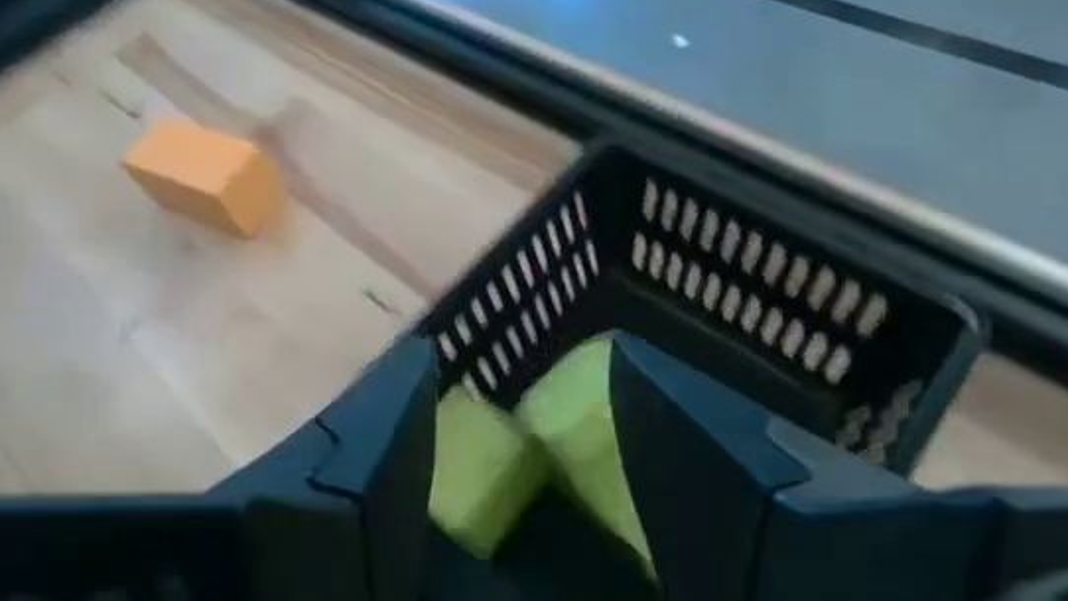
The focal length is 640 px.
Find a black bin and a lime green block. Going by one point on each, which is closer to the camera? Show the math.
Black bin: at (665, 251), depth ≈ 21.3 cm
Lime green block: at (489, 460), depth ≈ 17.5 cm
Depths: 17.5 < 21.3
Answer: lime green block
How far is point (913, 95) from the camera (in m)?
1.17
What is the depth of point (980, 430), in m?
0.19
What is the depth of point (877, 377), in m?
0.18
